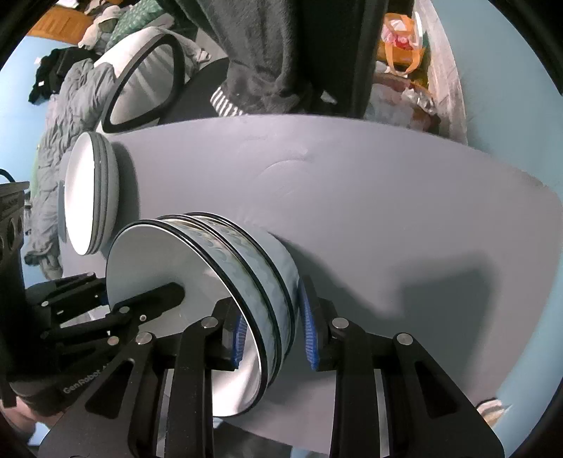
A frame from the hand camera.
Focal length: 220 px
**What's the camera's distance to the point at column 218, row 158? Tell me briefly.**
Somewhere near 7.0 inches.

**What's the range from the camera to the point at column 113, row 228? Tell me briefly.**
Estimated at 10.1 inches.

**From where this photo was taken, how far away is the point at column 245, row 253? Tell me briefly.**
Maybe 3.9 inches.

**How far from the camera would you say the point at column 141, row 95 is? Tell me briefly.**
Maybe 28.5 inches.

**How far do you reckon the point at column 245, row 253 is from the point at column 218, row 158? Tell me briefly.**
It's about 4.5 inches.

